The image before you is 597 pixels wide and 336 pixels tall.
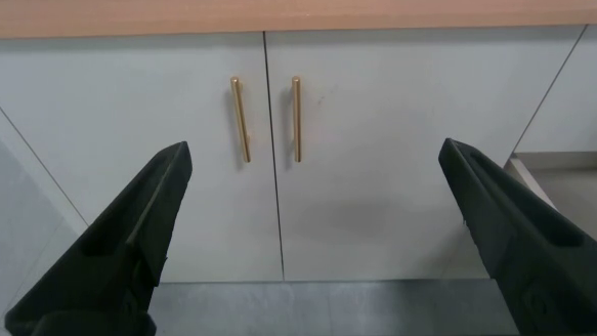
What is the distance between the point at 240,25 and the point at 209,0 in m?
0.104

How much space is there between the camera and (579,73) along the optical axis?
47.8 centimetres

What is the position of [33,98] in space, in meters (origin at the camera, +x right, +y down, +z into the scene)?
(-0.379, -0.099, 0.463)

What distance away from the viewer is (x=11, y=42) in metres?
0.403

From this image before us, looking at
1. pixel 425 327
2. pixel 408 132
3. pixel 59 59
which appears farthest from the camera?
pixel 425 327

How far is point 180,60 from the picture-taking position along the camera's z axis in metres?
0.431

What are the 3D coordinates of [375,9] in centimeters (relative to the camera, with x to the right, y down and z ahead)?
(10.0, -20.6, 43.0)

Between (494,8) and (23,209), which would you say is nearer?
(494,8)

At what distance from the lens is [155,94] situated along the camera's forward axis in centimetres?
46.7

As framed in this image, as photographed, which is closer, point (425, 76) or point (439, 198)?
point (425, 76)

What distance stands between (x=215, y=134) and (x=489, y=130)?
448 mm

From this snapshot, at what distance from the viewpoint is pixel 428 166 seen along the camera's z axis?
60.5 cm

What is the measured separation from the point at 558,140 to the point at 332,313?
2.339 ft

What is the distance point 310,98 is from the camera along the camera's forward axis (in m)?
0.486

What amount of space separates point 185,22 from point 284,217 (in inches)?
16.63

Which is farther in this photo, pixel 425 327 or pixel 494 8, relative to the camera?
pixel 425 327

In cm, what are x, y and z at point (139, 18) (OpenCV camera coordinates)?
(-20.1, -18.9, 41.4)

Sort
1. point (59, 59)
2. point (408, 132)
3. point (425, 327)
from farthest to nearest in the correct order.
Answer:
point (425, 327) > point (408, 132) > point (59, 59)

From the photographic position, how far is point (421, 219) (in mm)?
726

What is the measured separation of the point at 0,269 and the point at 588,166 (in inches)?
45.37

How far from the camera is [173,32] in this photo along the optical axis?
39.9 centimetres

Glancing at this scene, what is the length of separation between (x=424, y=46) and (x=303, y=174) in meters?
0.288

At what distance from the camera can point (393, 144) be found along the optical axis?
56.1 cm
